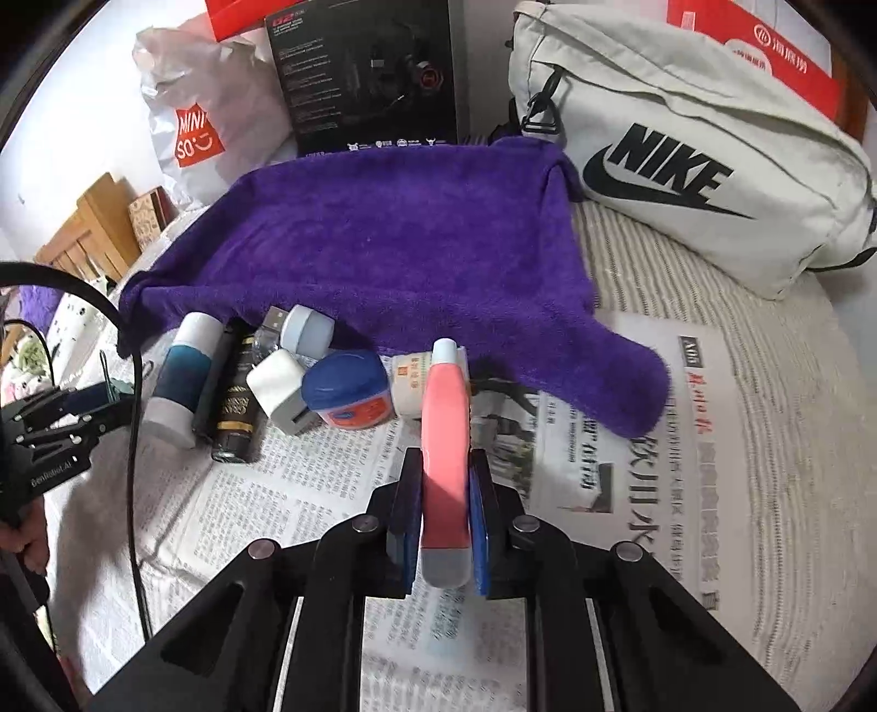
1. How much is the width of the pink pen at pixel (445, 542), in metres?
0.014 metres
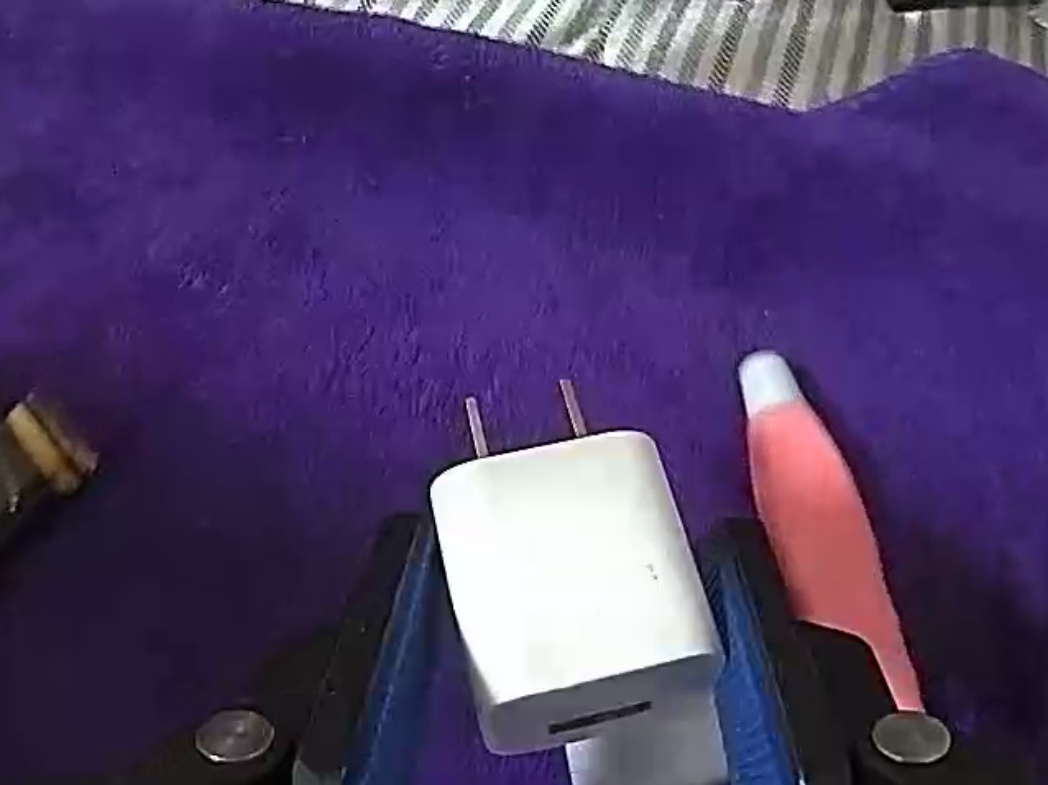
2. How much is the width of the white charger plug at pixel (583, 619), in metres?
0.027 metres
